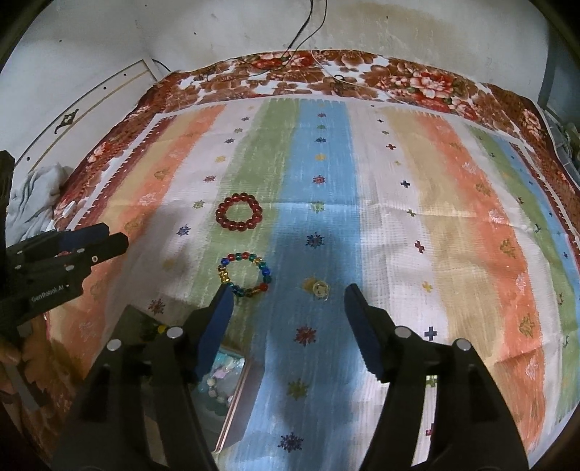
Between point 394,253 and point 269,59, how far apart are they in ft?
3.091

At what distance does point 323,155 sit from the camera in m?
0.381

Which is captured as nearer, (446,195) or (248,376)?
(248,376)

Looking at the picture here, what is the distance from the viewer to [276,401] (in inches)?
6.72

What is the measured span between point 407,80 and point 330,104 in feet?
1.246

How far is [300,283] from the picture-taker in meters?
0.248

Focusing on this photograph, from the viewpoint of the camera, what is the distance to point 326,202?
316 mm

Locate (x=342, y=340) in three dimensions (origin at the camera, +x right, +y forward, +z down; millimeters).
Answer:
(53, 203, 107)

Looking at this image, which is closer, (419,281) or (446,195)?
(419,281)

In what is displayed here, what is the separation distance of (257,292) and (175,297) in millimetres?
109

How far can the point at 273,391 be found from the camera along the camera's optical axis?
178mm

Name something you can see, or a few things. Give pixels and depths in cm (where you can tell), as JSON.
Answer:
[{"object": "small clear ring", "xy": [320, 288]}, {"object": "open box", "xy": [225, 380], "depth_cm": 18.4}, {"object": "red bead bracelet", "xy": [239, 212]}, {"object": "multicoloured bead bracelet", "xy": [244, 274]}]

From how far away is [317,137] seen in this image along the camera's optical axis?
16.51 inches

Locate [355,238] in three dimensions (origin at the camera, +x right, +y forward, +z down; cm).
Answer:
(8.3, 27.5, 0.5)

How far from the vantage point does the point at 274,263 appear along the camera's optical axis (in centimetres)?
26.7

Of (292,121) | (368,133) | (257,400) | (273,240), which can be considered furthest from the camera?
(292,121)

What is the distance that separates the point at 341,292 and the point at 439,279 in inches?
5.10

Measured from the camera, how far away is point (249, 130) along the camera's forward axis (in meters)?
0.458
